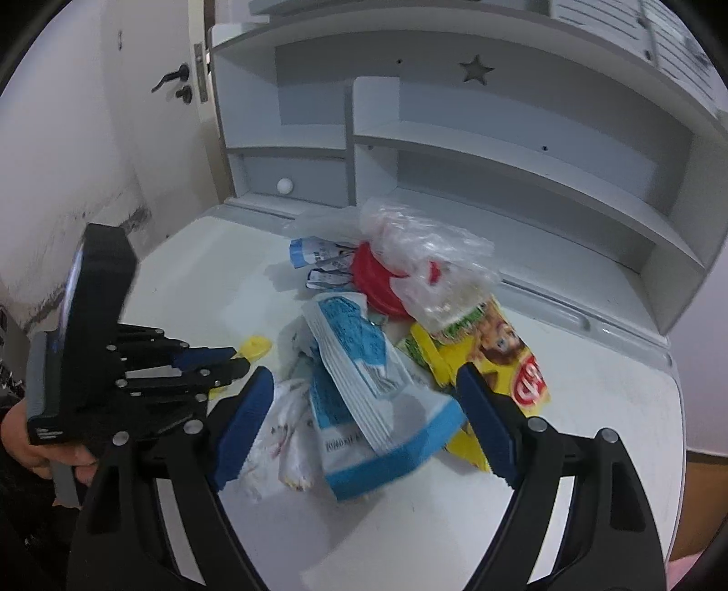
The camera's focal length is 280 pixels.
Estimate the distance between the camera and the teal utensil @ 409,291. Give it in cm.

No teal utensil in view, so I can't say.

Please report the distance between the lens and point 348,522. Give it in cm.

Roughly 13.5 centimetres from the viewpoint.

Compare the depth of point 266,284 and point 520,370. Which is farther?

Point 266,284 is the farther one.

Locate a blue-and-white snack bag and estimate the distance from the camera (cm).

364,387, 13.6 centimetres

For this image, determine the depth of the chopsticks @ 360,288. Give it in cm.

I can't see the chopsticks here.

